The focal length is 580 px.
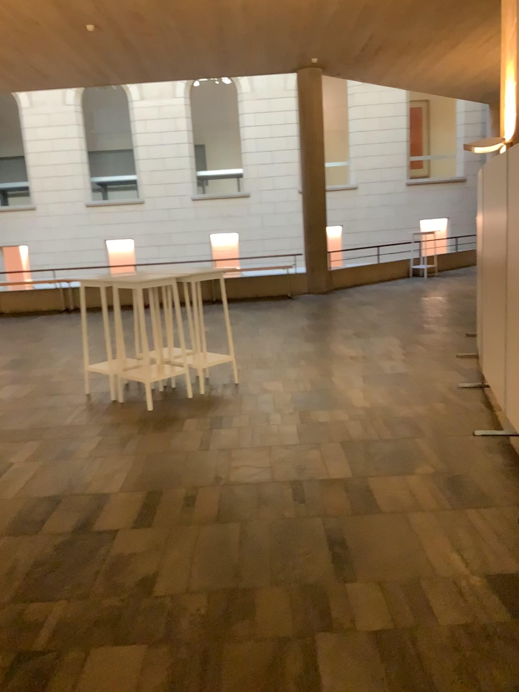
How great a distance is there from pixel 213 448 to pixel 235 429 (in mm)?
393

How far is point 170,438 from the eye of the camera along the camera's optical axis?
172 inches

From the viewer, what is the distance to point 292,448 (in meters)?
4.02

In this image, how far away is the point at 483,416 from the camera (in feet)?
14.2

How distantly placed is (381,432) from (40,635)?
2655 mm

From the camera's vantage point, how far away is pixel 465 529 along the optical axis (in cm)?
285

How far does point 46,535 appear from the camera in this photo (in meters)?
3.04

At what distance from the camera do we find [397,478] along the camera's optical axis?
346 centimetres

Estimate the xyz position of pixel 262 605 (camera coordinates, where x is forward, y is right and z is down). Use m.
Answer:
(2.38, 0.02, 1.10)

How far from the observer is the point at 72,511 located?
3.29 metres

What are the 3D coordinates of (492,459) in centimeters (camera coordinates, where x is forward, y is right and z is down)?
(361, 146, 76)

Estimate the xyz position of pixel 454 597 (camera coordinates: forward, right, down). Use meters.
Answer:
(2.35, 0.80, 1.05)

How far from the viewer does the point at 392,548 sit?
2725 millimetres

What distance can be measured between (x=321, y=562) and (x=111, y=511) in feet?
4.20

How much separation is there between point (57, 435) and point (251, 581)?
8.41 ft

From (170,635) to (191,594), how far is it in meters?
0.25

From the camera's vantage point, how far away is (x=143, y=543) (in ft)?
9.51
